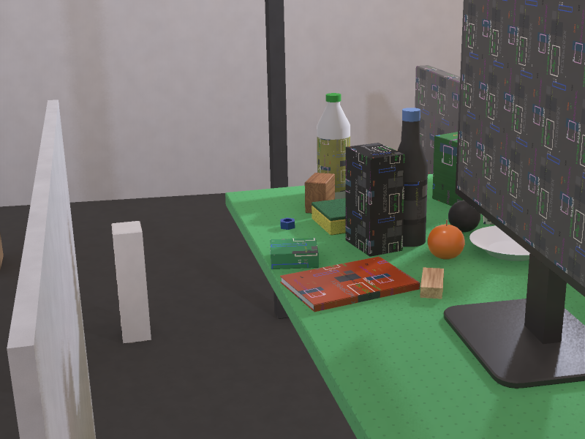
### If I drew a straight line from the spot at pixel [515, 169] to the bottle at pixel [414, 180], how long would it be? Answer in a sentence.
The straight-line distance between the spot at pixel [515, 169] and the bottle at pixel [414, 180] is 1.1 feet.

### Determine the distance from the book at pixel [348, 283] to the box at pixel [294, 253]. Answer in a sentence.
The estimated distance from the box at pixel [294, 253] to the book at pixel [348, 283] is 0.4 feet.

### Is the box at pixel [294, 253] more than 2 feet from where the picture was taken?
yes

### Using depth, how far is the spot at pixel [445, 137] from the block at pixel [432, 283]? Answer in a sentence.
Measured in 3D, the distance from the spot at pixel [445, 137] to the block at pixel [432, 283] is 1.6 feet.

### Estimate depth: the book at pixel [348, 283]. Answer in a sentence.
The distance between the lens and the book at pixel [348, 283] is 4.2 feet.

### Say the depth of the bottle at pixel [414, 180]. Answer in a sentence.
The bottle at pixel [414, 180] appears at a camera distance of 4.6 feet.

